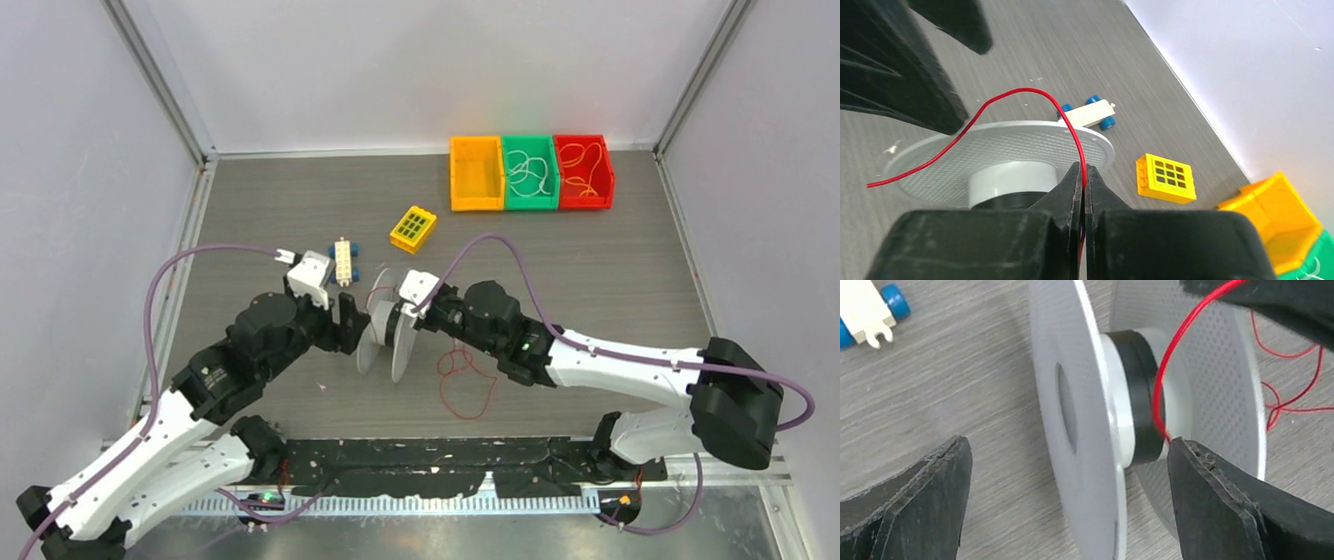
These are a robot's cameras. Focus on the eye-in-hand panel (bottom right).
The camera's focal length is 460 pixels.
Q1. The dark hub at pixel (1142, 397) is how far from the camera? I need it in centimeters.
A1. The dark hub at pixel (1142, 397) appears at a camera distance of 23.3 centimeters.

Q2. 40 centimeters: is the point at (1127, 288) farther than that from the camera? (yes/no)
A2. no

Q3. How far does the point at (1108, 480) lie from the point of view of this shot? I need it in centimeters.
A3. From where the picture was taken, the point at (1108, 480) is about 18.4 centimeters away.

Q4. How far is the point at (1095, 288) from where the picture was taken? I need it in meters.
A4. The point at (1095, 288) appears at a camera distance of 0.401 meters.

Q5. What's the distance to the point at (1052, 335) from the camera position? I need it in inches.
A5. The point at (1052, 335) lies at roughly 8.8 inches from the camera.

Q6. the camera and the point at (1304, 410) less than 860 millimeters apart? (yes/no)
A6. yes

